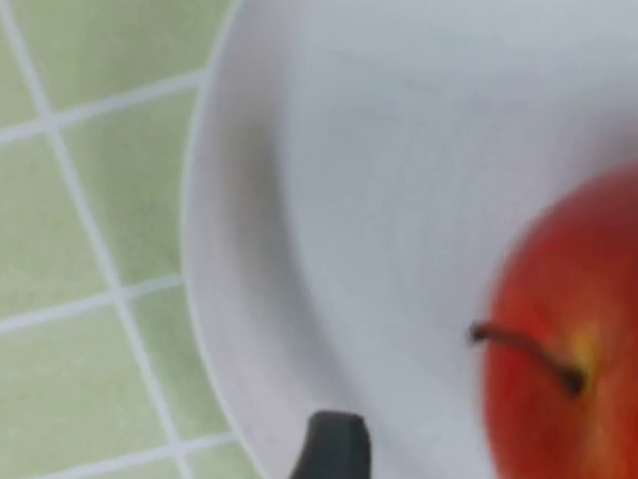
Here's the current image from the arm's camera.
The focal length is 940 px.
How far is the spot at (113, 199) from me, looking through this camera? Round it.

about 21 cm

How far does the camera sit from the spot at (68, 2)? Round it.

about 20 cm

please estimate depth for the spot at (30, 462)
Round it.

about 22 cm

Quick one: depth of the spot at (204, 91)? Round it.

about 18 cm

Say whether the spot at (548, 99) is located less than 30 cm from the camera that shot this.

yes

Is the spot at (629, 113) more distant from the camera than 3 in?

yes

